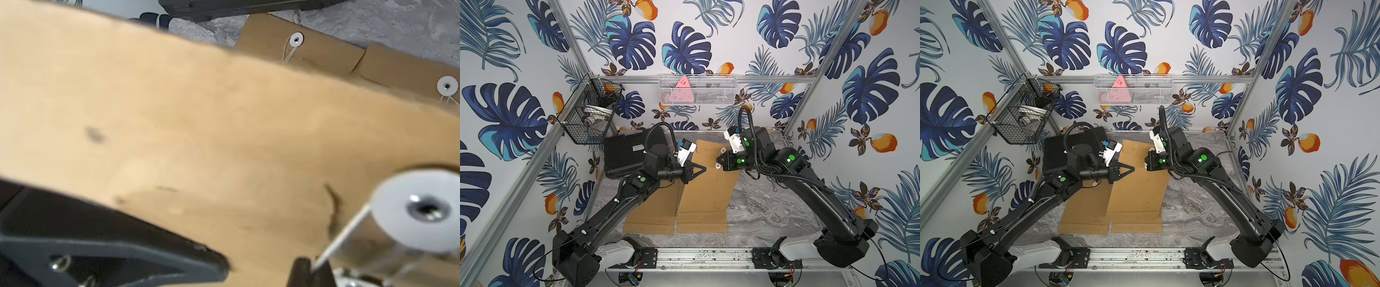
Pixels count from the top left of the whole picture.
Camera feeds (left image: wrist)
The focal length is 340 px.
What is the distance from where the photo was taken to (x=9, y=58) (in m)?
0.073

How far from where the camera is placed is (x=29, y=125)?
9.0 centimetres

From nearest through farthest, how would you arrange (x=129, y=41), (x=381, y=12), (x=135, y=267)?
(x=129, y=41)
(x=135, y=267)
(x=381, y=12)

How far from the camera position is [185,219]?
12.3cm

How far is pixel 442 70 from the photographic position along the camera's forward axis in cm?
36.4

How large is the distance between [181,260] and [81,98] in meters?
0.088

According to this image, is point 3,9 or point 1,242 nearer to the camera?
point 3,9

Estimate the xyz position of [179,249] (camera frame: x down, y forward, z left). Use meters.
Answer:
(0.037, 0.145, 0.017)

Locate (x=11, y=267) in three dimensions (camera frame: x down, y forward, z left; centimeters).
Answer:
(4.3, 16.5, 8.1)

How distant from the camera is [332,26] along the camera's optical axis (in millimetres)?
479

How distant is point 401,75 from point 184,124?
15.98 inches

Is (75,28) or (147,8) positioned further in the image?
(147,8)

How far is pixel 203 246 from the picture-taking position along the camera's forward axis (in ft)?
0.468

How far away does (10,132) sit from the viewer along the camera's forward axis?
9.7 centimetres

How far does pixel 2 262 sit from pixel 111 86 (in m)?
0.122

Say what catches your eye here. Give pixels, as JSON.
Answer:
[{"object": "string", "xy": [341, 233]}]

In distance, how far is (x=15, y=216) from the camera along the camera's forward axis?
0.149 m

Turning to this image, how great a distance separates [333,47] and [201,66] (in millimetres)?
455
